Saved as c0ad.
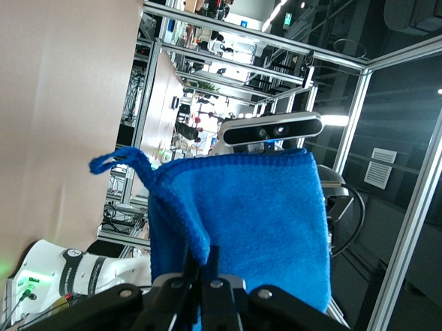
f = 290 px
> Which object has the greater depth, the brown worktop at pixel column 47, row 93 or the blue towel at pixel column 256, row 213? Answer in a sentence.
Depth comparison of the brown worktop at pixel column 47, row 93 and the blue towel at pixel column 256, row 213: the farther is the brown worktop.
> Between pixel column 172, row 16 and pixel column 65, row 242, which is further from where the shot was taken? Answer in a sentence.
Out of pixel column 65, row 242 and pixel column 172, row 16, the one further from the camera is pixel column 172, row 16.
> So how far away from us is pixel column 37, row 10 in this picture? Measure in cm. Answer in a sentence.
In camera coordinates, pixel column 37, row 10 has a depth of 62.4cm.
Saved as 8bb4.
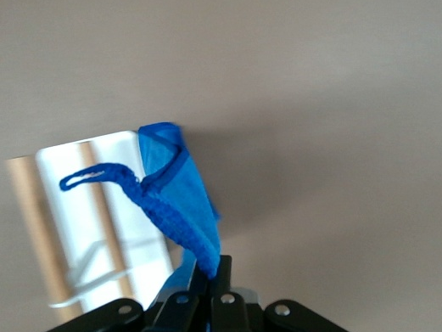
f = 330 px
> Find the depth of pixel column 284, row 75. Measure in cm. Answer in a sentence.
Pixel column 284, row 75 sits 40.1cm from the camera.
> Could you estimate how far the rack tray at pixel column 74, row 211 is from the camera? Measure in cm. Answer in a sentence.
The rack tray at pixel column 74, row 211 appears at a camera distance of 37.4cm.
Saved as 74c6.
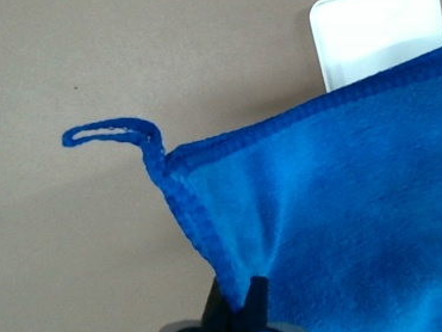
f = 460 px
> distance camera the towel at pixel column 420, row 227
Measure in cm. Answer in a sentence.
The camera sees the towel at pixel column 420, row 227 at a depth of 16.3cm.
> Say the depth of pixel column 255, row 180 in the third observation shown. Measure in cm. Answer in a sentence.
Seen from the camera, pixel column 255, row 180 in the third observation shown lies at a depth of 15.8cm.
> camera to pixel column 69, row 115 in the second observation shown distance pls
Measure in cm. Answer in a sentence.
From where the picture was taken, pixel column 69, row 115 in the second observation shown is about 37.3cm away.
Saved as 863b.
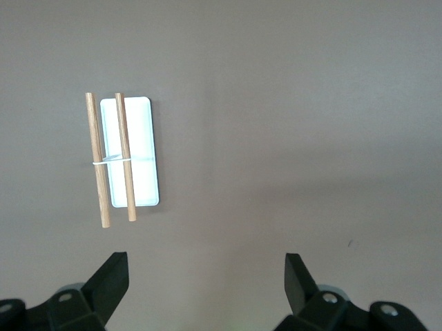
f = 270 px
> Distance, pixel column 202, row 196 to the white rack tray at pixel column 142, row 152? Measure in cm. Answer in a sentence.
Measured point to point, pixel column 202, row 196 and the white rack tray at pixel column 142, row 152 are 16.5cm apart.
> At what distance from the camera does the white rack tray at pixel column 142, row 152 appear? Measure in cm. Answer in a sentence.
Measured from the camera, the white rack tray at pixel column 142, row 152 is 58.7cm away.
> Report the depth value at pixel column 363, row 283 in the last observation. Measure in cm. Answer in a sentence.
The estimated depth of pixel column 363, row 283 in the last observation from the camera is 65.2cm.
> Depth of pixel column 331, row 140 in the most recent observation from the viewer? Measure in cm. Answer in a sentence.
The distance from the camera to pixel column 331, row 140 in the most recent observation is 60.4cm.
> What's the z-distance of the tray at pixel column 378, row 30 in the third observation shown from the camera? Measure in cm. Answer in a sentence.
The camera is separated from the tray at pixel column 378, row 30 in the third observation shown by 28.6cm.
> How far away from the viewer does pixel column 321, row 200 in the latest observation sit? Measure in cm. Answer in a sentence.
Measured from the camera, pixel column 321, row 200 in the latest observation is 62.2cm away.
